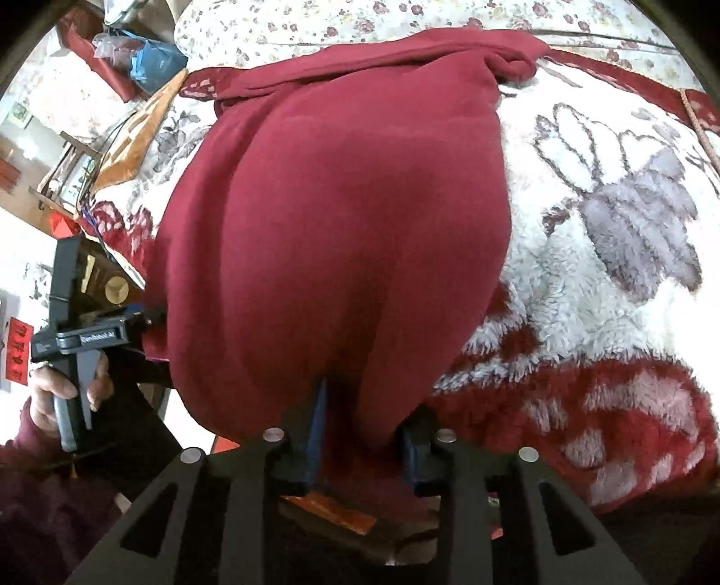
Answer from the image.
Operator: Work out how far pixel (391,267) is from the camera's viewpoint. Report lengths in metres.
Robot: About 0.111 metres.
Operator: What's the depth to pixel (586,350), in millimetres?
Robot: It's 82 millimetres away.
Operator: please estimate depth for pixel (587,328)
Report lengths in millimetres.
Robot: 82 millimetres or so.
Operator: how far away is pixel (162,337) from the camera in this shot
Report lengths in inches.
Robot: Somewhere near 8.5 inches.
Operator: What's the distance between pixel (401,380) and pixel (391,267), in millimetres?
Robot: Somewhere around 45 millimetres.
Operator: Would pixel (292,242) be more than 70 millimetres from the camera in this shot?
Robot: Yes
